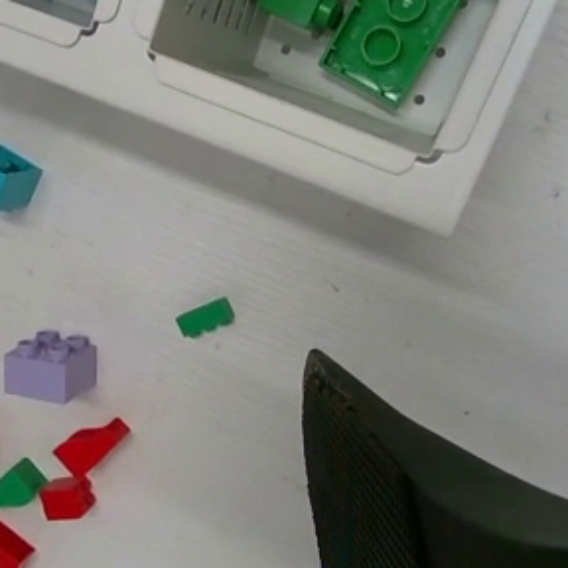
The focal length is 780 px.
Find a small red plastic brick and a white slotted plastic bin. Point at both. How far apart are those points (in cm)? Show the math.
Small red plastic brick: pixel (87, 446), depth ≈ 36.7 cm
White slotted plastic bin: pixel (162, 20), depth ≈ 19.6 cm
Difference in the image plane ≈ 15.0 cm
Depth difference = 36.7 - 19.6 = 17.1 cm
Total distance = sqrt(difference in the image plane^2 + depth difference^2) = sqrt(15.0^2 + 17.1^2) = 22.7 cm
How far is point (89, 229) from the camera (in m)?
0.36
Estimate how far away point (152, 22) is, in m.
0.19
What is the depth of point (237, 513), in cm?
36.2
